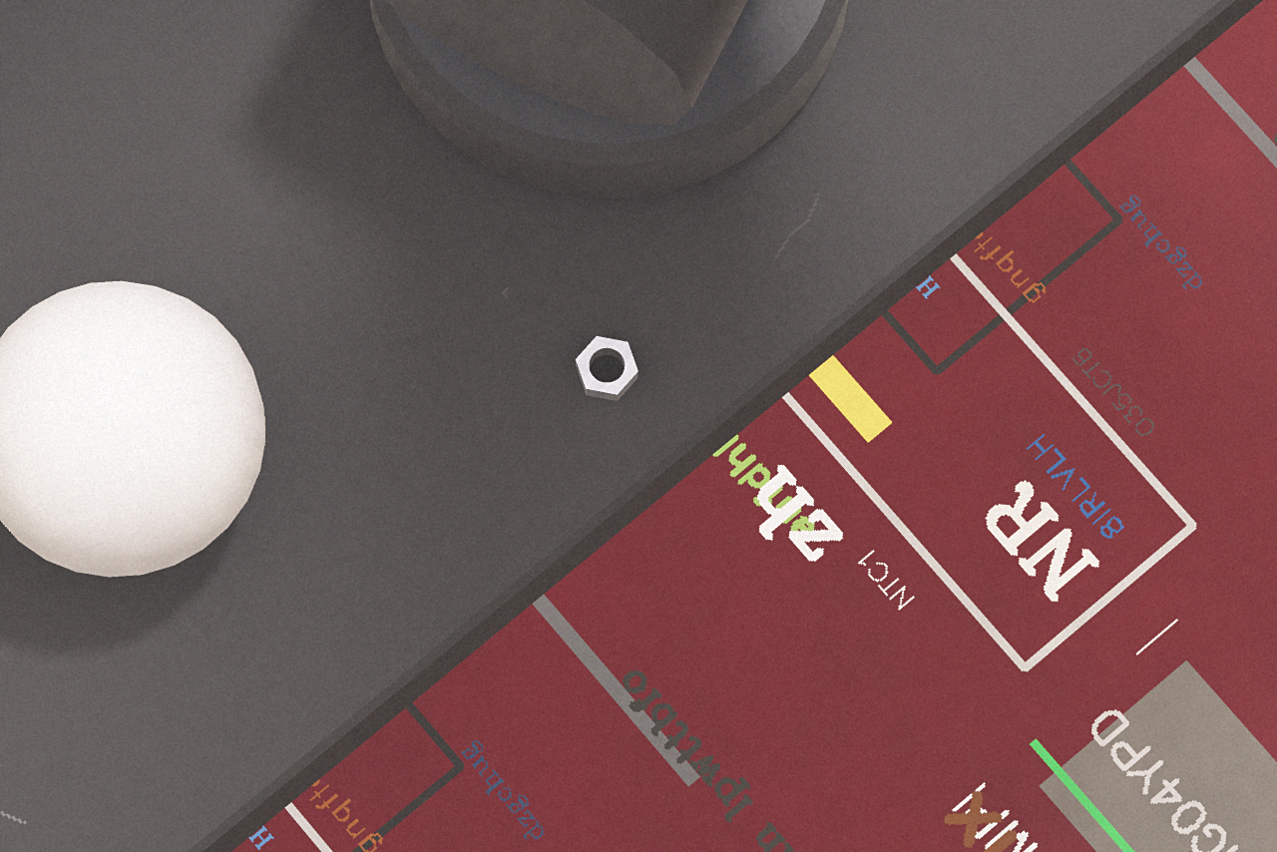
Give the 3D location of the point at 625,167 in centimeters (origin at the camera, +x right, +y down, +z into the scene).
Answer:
(-0.3, -5.9, 106.4)

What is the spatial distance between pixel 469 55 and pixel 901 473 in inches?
38.62

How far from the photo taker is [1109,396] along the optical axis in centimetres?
202.0

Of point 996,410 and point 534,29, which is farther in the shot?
point 996,410

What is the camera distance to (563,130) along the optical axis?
1.061 meters

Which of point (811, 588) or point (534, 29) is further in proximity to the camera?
point (811, 588)

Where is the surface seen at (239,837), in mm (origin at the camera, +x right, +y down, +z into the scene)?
(-93, 96, 1078)

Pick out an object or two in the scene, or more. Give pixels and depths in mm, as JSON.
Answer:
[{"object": "ball", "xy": [124, 428], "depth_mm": 1013}]

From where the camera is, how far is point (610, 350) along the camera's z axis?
108.0 cm

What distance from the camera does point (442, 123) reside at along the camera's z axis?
1.083 metres

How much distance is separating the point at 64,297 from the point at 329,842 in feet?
3.160

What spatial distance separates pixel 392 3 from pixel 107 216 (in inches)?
3.89

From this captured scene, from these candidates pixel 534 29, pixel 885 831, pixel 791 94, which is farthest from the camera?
pixel 885 831

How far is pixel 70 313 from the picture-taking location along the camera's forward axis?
3.365ft

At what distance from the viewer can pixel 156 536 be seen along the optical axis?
102.5cm

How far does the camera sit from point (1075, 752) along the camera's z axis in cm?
198.4

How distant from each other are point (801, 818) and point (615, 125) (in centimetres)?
94.9

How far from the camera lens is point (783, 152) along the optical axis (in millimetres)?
1096
